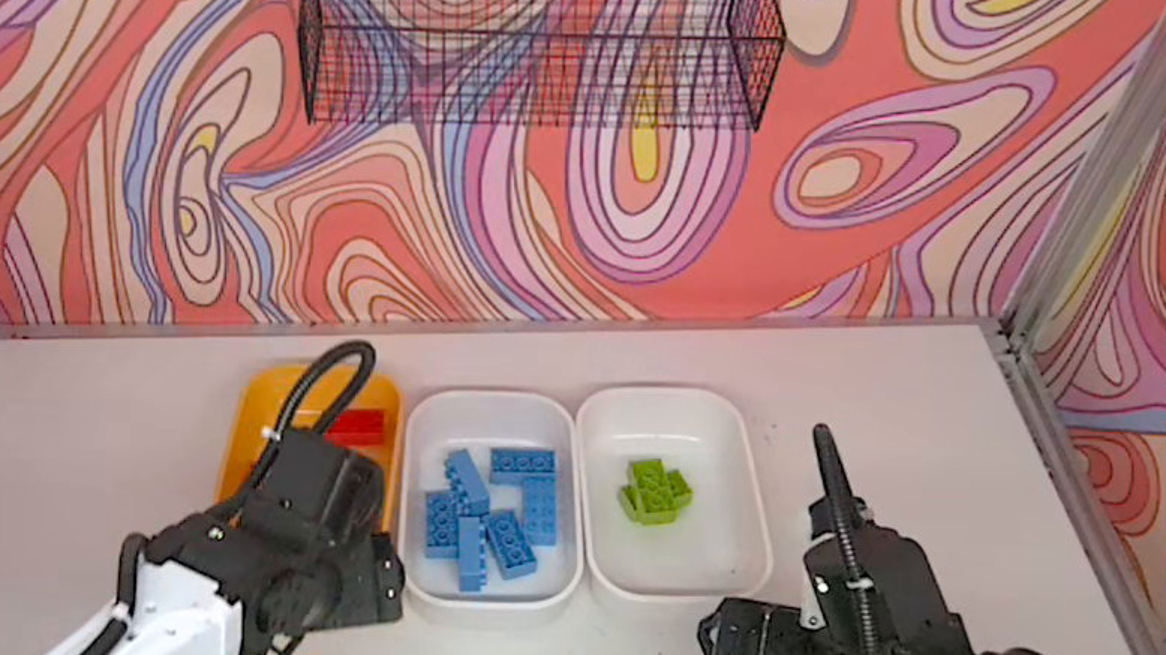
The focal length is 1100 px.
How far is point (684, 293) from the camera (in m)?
1.26
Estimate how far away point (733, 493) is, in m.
1.08
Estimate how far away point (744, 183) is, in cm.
115.8
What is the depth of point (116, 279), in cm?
123.9
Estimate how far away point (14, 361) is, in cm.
125.1
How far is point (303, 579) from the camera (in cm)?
64.4
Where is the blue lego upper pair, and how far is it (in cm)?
(468, 495), 106.4 cm
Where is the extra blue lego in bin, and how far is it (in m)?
(543, 496), 1.078 m
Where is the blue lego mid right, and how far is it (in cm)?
(507, 465), 108.8 cm
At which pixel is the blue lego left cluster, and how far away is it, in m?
(441, 513), 1.051 m
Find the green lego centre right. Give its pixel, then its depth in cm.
(661, 508), 103.8 cm
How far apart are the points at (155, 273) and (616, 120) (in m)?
0.53
